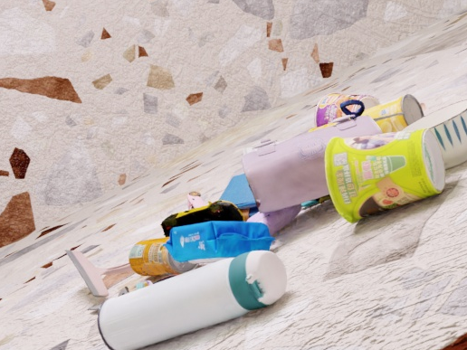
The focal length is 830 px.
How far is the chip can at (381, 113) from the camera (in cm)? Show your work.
Opposite edges: (316, 112), (423, 113)
True span parallel to the image plane: about 18.9 cm
Apparent span = sqrt((423 - 316)^2 + (113 - 112)^2) = 107 px
Distance from the camera = focal length * true span / apparent span = 830 * 18.9 / 107 = 146.6 cm
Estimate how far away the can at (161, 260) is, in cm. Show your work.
Opposite edges: (136, 273), (196, 264)
True span parallel to the image plane: about 9.2 cm
Apparent span = sqrt((196 - 136)^2 + (273 - 264)^2) = 61 px
Distance from the camera = focal length * true span / apparent span = 830 * 9.2 / 61 = 125.2 cm
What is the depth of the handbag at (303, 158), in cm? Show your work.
Opposite edges: (246, 178), (381, 132)
True span parallel to the image plane: about 20.1 cm
Apparent span = sqrt((381 - 246)^2 + (178 - 132)^2) = 143 px
Distance from the camera = focal length * true span / apparent span = 830 * 20.1 / 143 = 116.7 cm
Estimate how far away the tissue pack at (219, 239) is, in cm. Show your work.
Opposite edges: (166, 248), (270, 232)
True span parallel to the image plane: about 14.2 cm
Apparent span = sqrt((270 - 166)^2 + (248 - 232)^2) = 105 px
Distance from the camera = focal length * true span / apparent span = 830 * 14.2 / 105 = 112.2 cm
